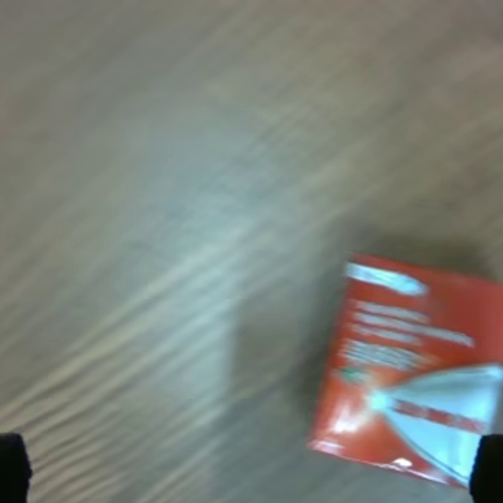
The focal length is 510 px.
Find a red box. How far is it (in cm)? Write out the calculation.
Pixel: (415, 376)
Edges: (389, 470), (439, 272)
Size in the image = √((439 - 389)² + (470 - 272)²) = 204 px
Physical size ≈ 8.5 cm
Depth = focal length × physical size / size in the image = 510 × 8.5 / 204 = 21.2 cm
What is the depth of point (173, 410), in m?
0.252
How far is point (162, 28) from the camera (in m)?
0.245
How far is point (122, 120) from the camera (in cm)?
24.9
